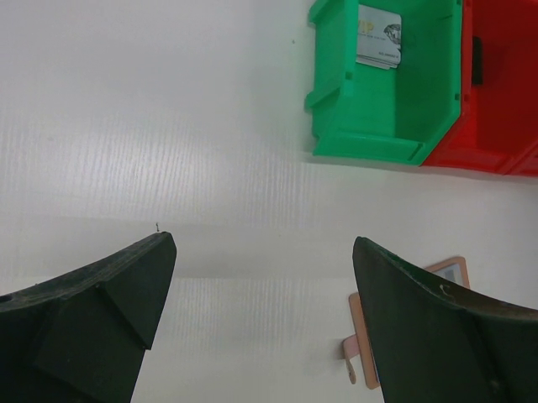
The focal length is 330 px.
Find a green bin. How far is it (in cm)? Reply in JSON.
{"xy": [372, 112], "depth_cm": 35.4}
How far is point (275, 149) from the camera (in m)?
0.320
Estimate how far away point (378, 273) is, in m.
0.111
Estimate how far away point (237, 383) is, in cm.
30.5
